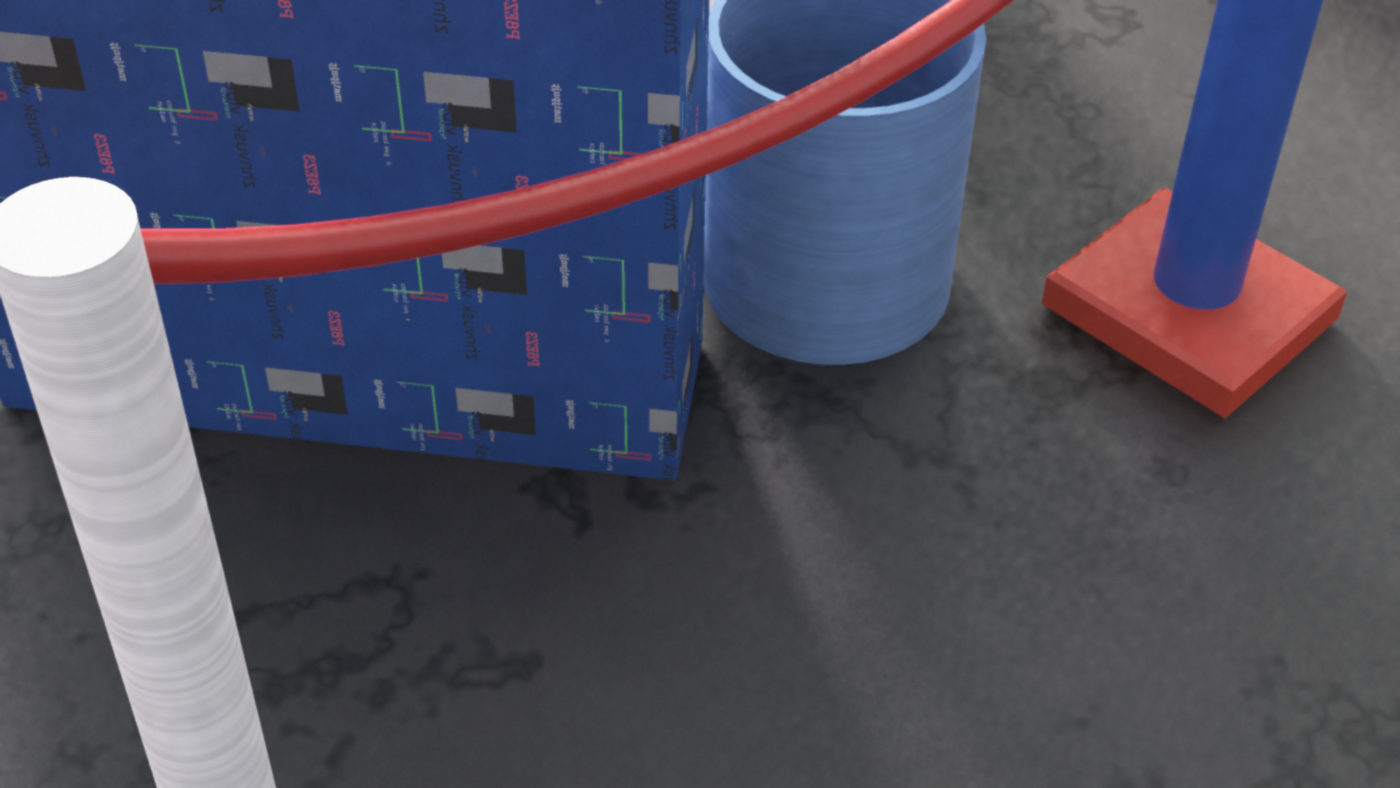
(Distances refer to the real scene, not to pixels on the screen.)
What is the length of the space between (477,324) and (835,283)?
0.107 metres

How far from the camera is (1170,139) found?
0.679 meters

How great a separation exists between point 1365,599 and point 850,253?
167 mm

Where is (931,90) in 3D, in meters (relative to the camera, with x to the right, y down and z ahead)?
(0.068, -0.090, 0.604)

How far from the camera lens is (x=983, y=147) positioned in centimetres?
67.4

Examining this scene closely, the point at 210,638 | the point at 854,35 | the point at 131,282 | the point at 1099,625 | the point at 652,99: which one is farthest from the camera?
the point at 854,35

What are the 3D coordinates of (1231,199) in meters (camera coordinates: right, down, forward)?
(0.148, -0.054, 0.569)

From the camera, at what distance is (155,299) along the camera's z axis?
288 mm

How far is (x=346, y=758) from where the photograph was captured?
0.505 m

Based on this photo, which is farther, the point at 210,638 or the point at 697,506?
the point at 697,506

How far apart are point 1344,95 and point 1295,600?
0.745 feet

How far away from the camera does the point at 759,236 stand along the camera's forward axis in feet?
1.892

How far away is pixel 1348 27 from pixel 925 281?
0.760 feet

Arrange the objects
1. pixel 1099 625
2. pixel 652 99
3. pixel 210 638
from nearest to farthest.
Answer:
pixel 210 638 < pixel 652 99 < pixel 1099 625

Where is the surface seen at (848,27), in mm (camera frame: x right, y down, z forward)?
(44, -109, 605)

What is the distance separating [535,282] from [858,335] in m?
0.115

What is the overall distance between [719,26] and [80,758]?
257 millimetres

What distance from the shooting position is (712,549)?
0.553m

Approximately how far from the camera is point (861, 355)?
0.602 m

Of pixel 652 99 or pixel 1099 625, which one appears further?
pixel 1099 625

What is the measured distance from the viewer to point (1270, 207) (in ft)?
2.150

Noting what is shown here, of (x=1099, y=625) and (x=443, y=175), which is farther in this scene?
(x=1099, y=625)

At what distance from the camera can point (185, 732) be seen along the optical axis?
344 mm
